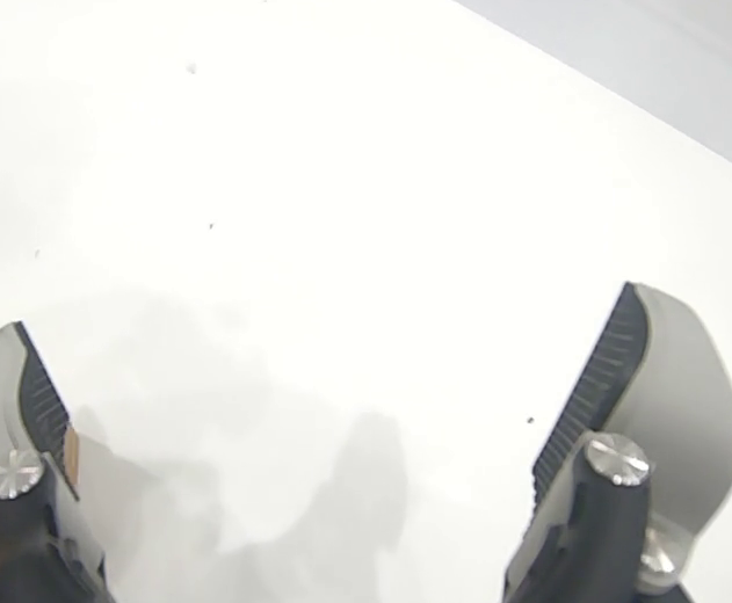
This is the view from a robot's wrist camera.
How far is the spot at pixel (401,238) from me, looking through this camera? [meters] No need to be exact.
0.29 meters
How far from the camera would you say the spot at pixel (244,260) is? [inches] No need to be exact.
10 inches
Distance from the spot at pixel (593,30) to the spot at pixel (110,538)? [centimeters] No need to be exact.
197 centimeters
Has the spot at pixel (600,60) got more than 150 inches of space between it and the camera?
no
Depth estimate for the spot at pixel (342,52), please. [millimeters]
344 millimeters
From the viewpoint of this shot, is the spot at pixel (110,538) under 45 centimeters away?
yes
